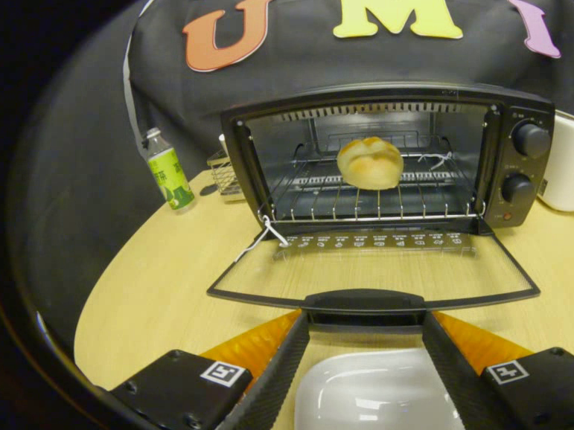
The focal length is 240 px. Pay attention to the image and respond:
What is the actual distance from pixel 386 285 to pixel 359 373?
0.101m

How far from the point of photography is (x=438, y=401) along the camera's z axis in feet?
0.315

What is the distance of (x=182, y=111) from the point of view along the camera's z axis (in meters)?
0.636

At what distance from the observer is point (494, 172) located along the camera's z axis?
0.159 m

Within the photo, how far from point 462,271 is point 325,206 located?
0.177 m

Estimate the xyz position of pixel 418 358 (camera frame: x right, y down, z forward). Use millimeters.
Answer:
(86, 123, 131)

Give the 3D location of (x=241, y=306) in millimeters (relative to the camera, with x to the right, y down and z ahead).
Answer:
(-55, 108, 242)

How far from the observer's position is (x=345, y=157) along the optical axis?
0.734 ft

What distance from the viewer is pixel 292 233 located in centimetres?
28.5

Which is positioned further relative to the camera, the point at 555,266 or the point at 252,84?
the point at 252,84

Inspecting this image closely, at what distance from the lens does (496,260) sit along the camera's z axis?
176 mm

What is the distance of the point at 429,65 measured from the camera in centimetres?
41.6

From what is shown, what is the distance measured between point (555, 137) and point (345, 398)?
0.411 meters

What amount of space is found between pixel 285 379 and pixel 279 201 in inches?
9.15

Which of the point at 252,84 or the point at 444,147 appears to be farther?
the point at 252,84

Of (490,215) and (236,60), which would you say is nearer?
(490,215)

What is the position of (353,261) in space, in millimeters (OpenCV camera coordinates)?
(68, 57, 246)

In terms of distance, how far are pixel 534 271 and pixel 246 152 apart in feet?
1.095

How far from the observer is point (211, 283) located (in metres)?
0.285

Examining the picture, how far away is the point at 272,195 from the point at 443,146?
26.0 cm

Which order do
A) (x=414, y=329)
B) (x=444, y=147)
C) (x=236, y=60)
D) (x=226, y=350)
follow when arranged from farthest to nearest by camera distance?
(x=236, y=60)
(x=444, y=147)
(x=414, y=329)
(x=226, y=350)

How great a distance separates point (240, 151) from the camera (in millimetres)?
238

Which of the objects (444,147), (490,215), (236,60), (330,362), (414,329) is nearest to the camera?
(414,329)
